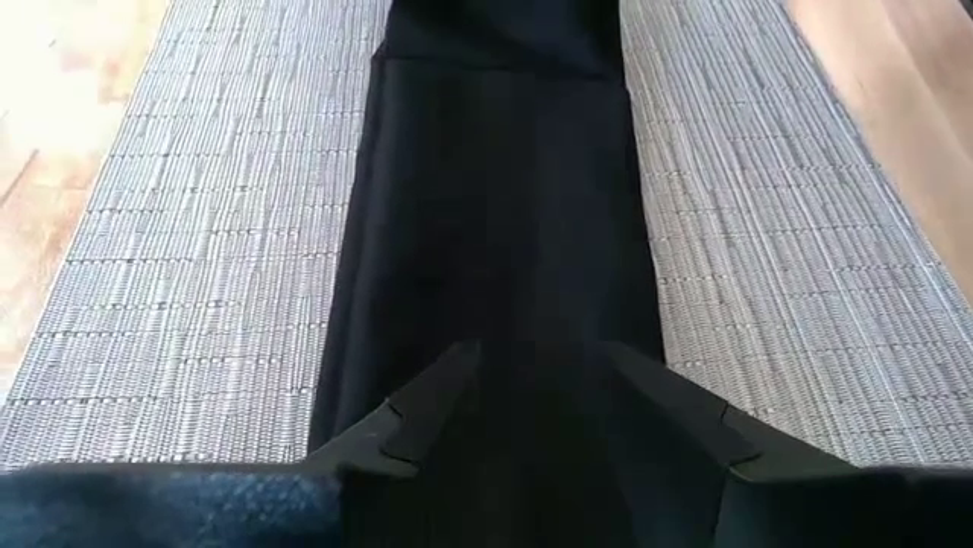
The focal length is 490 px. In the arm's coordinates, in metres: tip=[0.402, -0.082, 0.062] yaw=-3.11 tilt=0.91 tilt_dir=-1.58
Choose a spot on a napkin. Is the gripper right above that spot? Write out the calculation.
Napkin: at (502, 213)
Going straight down, the gripper lands at: (512, 436)
Error right in the image ≈ -0.003 m
Error up in the image ≈ 0.089 m
Image right, in the arm's axes = (cos(yaw), sin(yaw)) = (cos(-3.11), sin(-3.11)) = (-1.000, -0.032)
Image up, in the arm's axes = (-sin(yaw), cos(yaw)) = (0.032, -1.000)
Move = error right × image right + error up × image up = -0.003 × (-1.000, -0.032) + 0.089 × (0.032, -1.000) = (0.006, -0.089) m
Goal = tip + move = (0.402, -0.082) + (0.006, -0.089) = (0.408, -0.171) m
Distance to move = √(0.006² + (-0.089)²) = 0.089 m
Lined up (within 0.02 m)? 0.089 ≥ 0.02, so no
